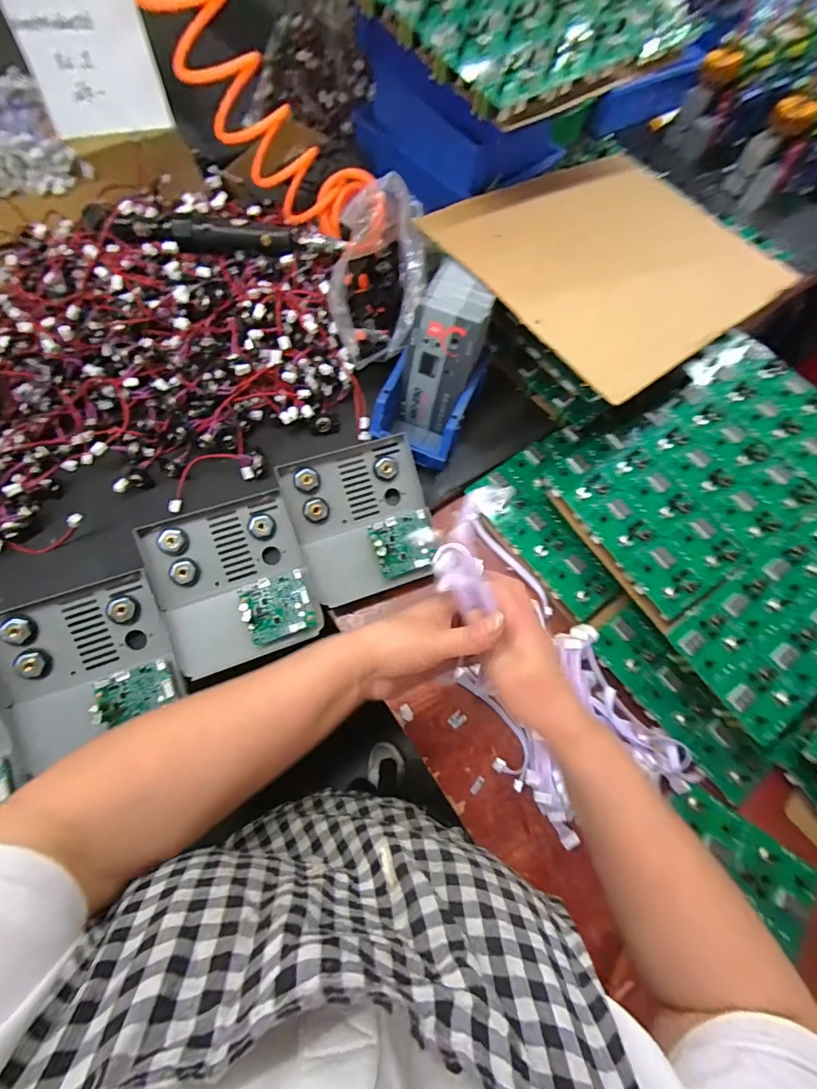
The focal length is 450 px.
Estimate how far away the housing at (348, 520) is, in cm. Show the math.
Edge pixels: (338, 451), (385, 592)
Physical size ≈ 17.4 cm
Size in pixels = √((385 - 338)² + (592 - 451)²) = 149 px
Distance from the camera = focal length × physical size / size in pixels = 450 × 17.4 / 149 = 52.6 cm
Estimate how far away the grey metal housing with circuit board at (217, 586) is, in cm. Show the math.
Edge pixels: (208, 509), (259, 659)
Physical size ≈ 17.3 cm
Size in pixels = √((259 - 208)² + (659 - 509)²) = 158 px
Distance from the camera = focal length × physical size / size in pixels = 450 × 17.3 / 158 = 49.3 cm
